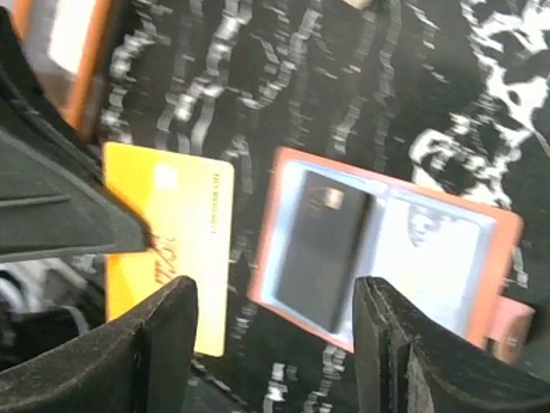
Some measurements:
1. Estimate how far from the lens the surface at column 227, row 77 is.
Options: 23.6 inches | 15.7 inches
15.7 inches
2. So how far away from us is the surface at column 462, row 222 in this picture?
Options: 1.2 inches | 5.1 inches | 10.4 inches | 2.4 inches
10.4 inches
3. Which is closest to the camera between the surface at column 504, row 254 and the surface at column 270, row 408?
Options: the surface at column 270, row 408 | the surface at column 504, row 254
the surface at column 504, row 254
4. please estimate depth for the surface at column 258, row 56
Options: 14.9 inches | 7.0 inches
14.9 inches
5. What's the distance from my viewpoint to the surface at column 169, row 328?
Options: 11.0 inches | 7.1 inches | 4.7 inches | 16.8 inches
4.7 inches
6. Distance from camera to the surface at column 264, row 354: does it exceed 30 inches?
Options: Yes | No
No
